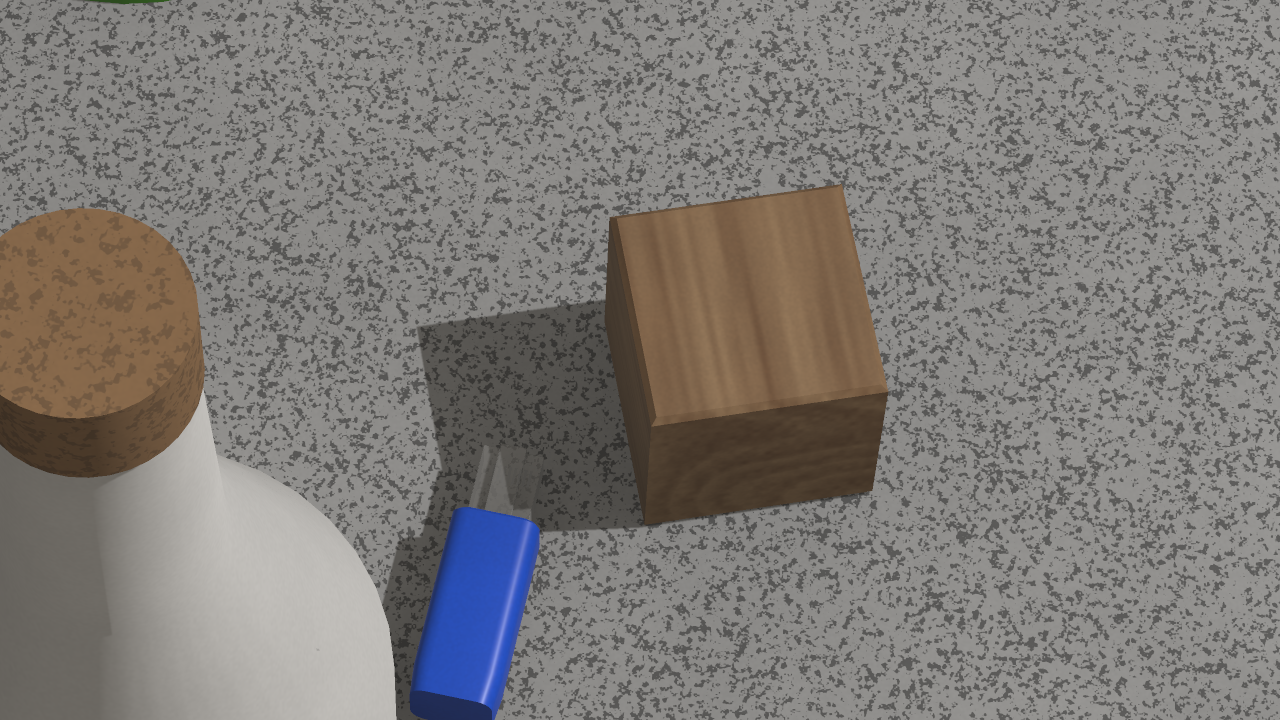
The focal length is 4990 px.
depth reading for the block at pixel (744, 353) (metres):
0.919
the surface at (559, 469) distance from viewpoint (metres):
0.956
measured depth of the surface at (71, 218) (metres):
0.636
the plug at pixel (480, 592) observed depth (metres):
0.928
greater camera distance (the surface at (50, 304), the surface at (293, 97)):
surface at (293, 97)
the surface at (147, 0) distance to camera (metres):
1.000
closer one (the surface at (137, 663), the surface at (677, 386)):
surface at (137, 663)
